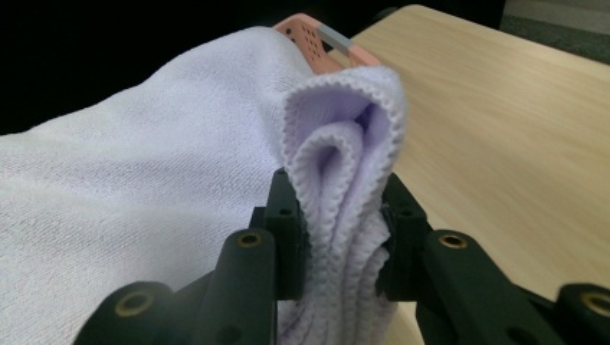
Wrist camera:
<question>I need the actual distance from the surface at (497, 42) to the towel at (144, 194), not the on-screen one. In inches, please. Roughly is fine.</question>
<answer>Around 17 in.</answer>
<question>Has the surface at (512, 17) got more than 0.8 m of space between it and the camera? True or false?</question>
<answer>True.</answer>
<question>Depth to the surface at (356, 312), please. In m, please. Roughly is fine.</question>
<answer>Around 0.09 m.</answer>
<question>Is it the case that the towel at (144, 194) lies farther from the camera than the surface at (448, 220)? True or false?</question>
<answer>False.</answer>
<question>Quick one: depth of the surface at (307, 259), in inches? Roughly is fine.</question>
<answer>Around 3 in.</answer>
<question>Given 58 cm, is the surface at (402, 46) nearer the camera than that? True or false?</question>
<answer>True.</answer>
